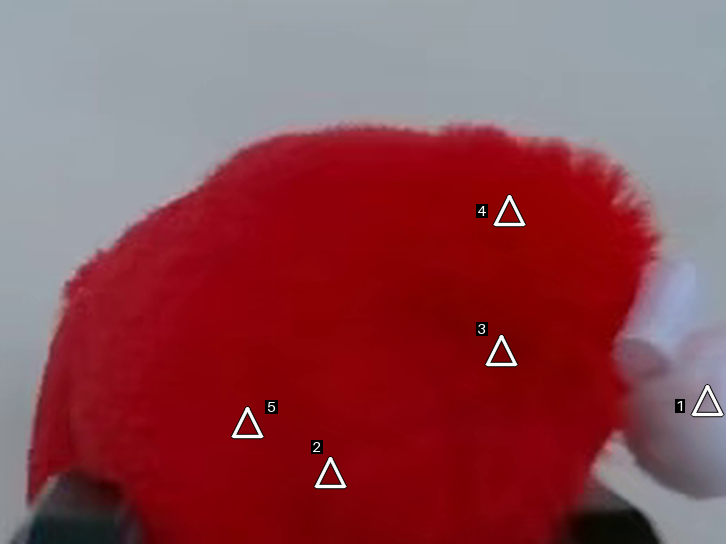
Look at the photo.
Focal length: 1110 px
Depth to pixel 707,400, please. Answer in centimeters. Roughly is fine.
8cm
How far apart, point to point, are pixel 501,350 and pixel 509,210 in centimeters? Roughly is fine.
1cm
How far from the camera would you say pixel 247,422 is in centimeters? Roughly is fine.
8cm
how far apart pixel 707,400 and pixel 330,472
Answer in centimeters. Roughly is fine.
3cm
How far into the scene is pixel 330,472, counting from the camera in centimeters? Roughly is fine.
7cm
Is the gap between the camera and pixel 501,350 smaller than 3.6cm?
no
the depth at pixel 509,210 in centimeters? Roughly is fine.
8cm
